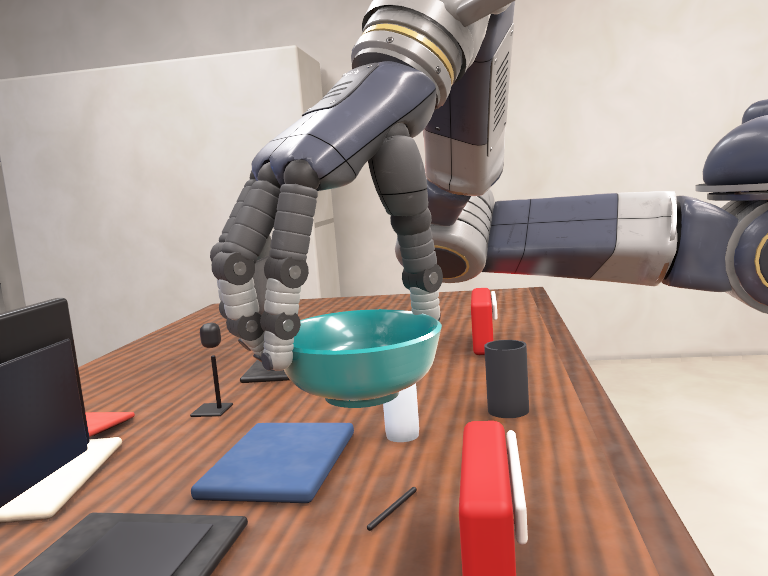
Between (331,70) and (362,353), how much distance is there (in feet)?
13.69

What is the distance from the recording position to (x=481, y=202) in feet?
2.03

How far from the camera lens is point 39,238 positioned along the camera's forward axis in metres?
4.04

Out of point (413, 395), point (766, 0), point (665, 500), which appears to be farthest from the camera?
point (766, 0)

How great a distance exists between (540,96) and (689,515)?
8.781 feet

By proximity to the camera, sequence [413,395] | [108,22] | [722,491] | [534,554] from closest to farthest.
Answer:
[534,554] < [413,395] < [722,491] < [108,22]

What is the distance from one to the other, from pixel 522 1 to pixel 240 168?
80.13 inches

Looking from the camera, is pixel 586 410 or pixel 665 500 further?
pixel 586 410

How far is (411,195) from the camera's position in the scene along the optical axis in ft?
1.08

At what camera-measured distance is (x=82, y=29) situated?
4384mm

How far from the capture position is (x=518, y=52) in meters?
4.00

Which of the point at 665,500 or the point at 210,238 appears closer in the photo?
the point at 665,500

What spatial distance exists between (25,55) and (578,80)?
3810mm

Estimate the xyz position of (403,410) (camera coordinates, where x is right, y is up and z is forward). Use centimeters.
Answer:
(3.9, -24.4, 125.8)

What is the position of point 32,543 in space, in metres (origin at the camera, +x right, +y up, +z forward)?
(-0.552, -0.401, 0.993)

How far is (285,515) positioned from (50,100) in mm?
3742

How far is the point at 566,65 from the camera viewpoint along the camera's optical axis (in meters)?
3.97

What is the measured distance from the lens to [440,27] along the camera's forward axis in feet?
1.11

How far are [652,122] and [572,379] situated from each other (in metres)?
2.96

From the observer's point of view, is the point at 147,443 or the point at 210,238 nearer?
the point at 147,443

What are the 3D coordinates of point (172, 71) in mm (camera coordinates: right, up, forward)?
(-1249, 1278, 3733)

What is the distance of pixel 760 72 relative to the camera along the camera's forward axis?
150.34 inches

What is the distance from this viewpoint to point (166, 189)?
152.08 inches
